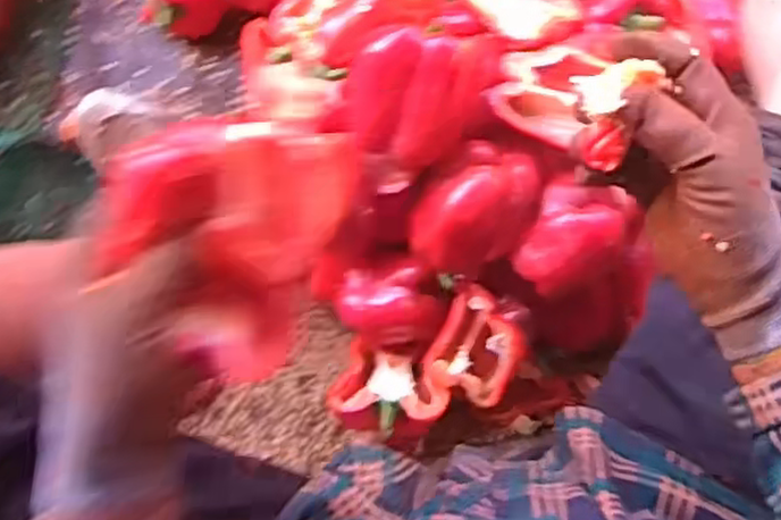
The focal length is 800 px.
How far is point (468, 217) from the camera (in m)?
0.61
